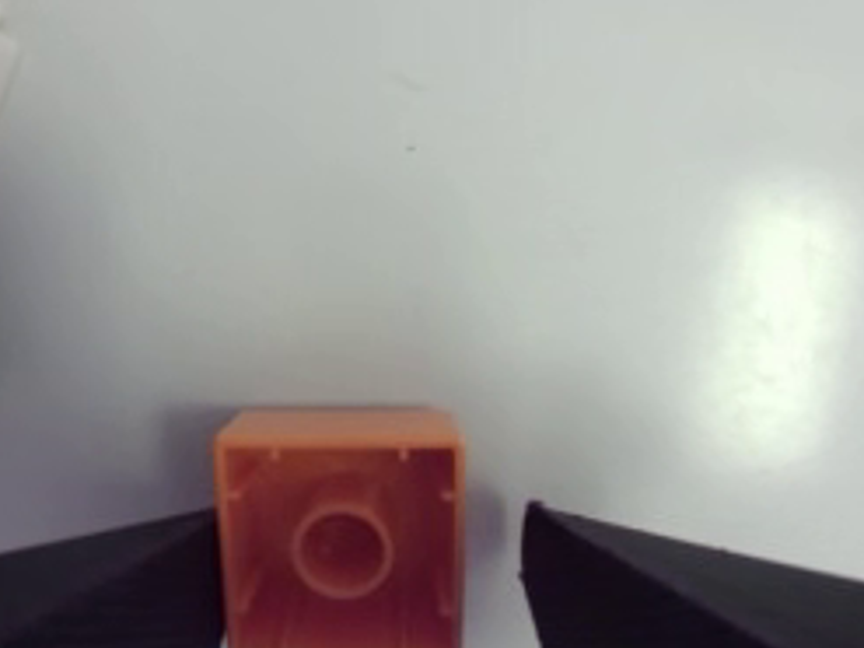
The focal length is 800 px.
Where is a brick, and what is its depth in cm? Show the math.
Location: (334, 478)
Edges: (222, 535), (459, 535)
Size in pixels = 459 - 222 = 237 px
Real size ~ 3.5 cm
Distance = focal length * real size / size in pixels = 800 * 3.5 / 237 = 11.8 cm
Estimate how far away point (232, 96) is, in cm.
11.7
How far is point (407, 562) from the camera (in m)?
0.11
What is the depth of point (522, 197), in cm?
11.8
